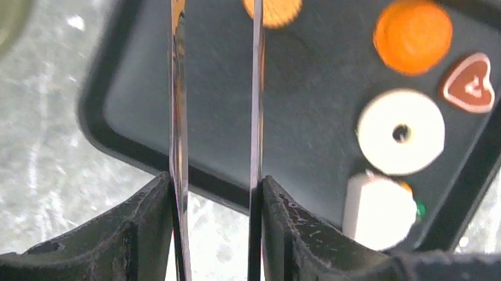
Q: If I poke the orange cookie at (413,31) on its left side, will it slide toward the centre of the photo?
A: No.
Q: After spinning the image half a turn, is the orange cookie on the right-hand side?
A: No.
